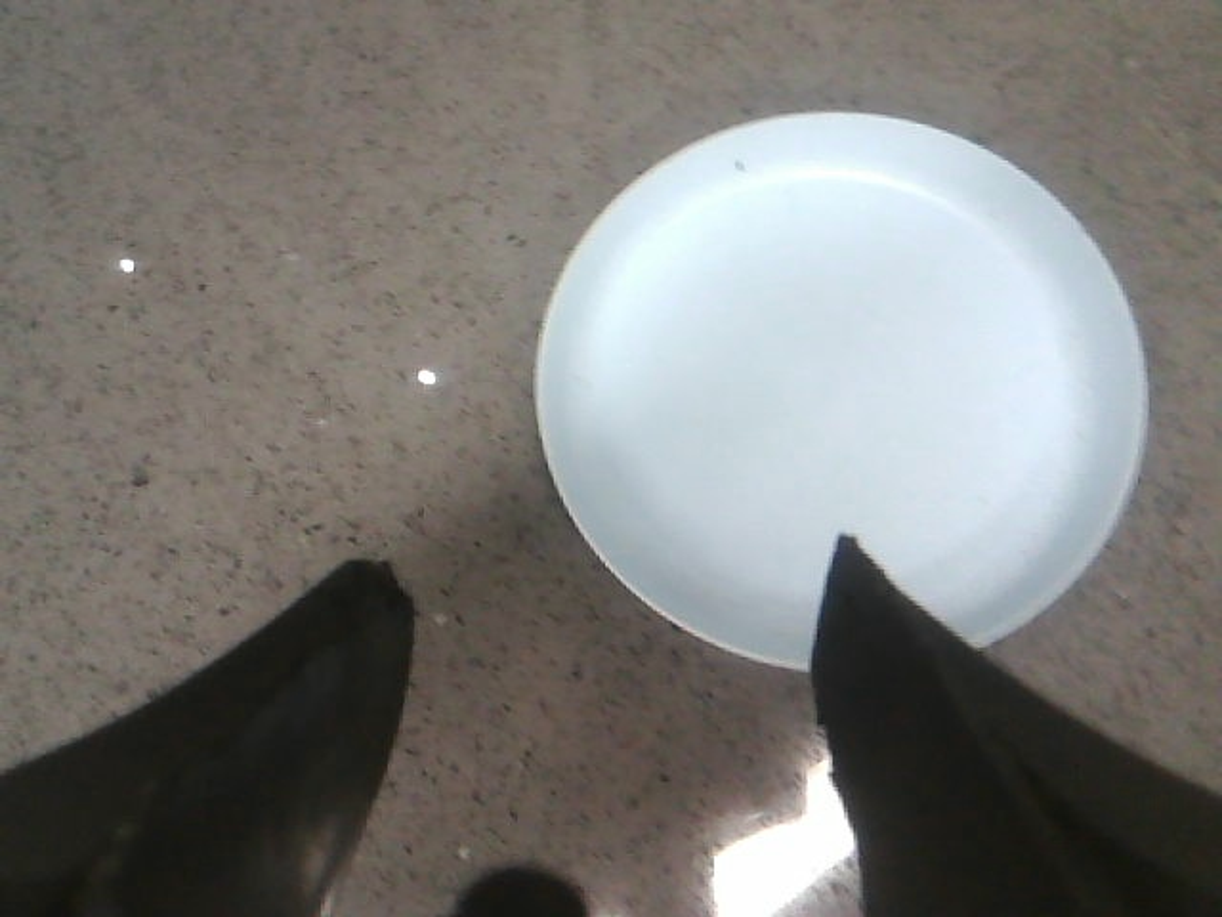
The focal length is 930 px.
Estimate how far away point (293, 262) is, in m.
0.330
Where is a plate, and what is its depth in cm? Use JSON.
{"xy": [833, 323], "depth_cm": 30.9}
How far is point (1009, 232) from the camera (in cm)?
30.8
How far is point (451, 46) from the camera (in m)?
0.352
